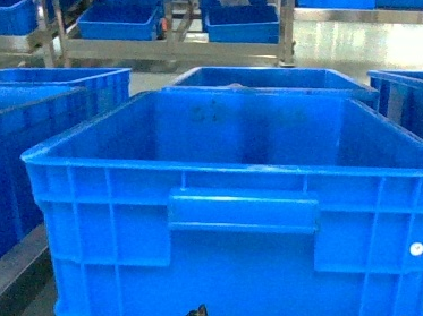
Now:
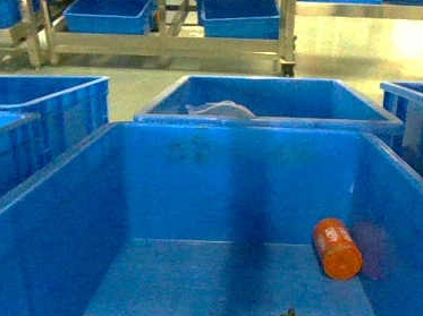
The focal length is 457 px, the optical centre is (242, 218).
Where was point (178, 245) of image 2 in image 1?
hidden
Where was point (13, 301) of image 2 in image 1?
hidden
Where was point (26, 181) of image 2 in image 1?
[99, 114]
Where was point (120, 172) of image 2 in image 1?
[153, 130]
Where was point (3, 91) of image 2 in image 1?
[38, 81]
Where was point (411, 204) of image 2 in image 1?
[375, 134]
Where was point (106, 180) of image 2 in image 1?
[144, 132]
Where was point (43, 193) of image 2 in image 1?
[110, 123]
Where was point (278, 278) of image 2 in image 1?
hidden
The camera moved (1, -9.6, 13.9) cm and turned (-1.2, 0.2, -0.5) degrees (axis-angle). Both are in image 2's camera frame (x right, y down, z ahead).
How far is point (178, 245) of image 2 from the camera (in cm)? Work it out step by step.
Same point in image 1: hidden, so can't triangulate
Estimated depth ≈ 59.3 cm
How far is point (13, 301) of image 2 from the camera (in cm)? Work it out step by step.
Same point in image 1: hidden, so can't triangulate
Estimated depth ≈ 30.8 cm
